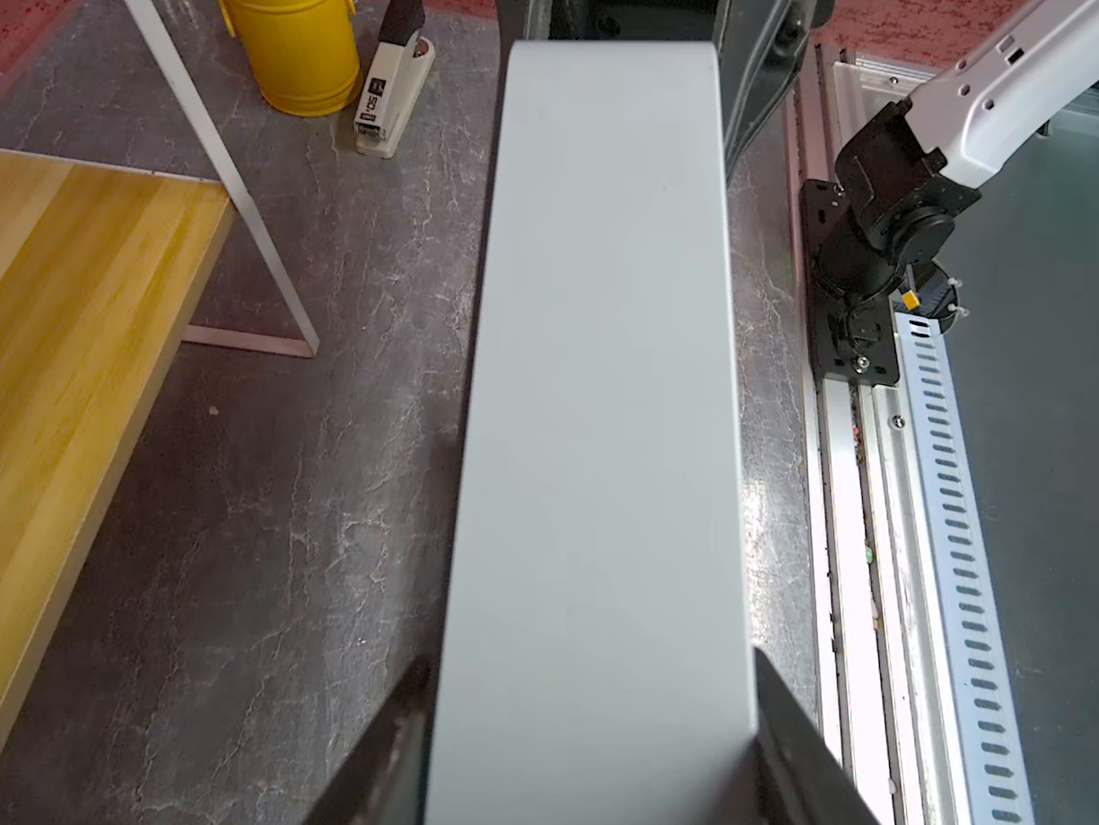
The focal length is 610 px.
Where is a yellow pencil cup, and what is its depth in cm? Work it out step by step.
Location: (292, 25)
Edge pixels: (228, 29), (355, 7)
Size in the image = sqrt((355 - 228)^2 + (29 - 7)^2) = 129 px
Actual size: about 10.2 cm
Depth = focal length * actual size / size in the image = 610 * 10.2 / 129 = 48.2 cm
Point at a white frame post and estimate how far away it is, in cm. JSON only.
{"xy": [143, 11], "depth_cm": 22.7}
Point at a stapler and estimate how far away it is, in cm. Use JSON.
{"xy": [400, 66], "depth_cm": 54.3}
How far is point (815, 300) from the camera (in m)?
0.521
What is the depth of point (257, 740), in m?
0.337
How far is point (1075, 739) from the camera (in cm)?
39.0
